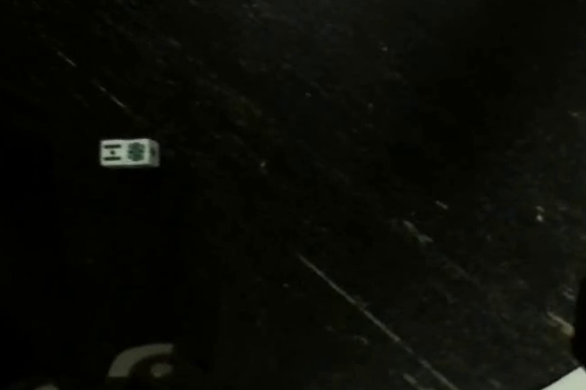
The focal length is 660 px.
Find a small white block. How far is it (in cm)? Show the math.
Location: (130, 153)
Edge pixels: (98, 154), (159, 153)
Span in the image = √((159 - 98)² + (154 - 153)²) = 61 px
True span ≈ 3.8 cm
Depth = focal length · true span / span in the image = 660 · 3.8 / 61 = 41.1 cm
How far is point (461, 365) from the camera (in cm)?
35.4
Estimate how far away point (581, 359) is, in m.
0.160
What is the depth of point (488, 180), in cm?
35.7
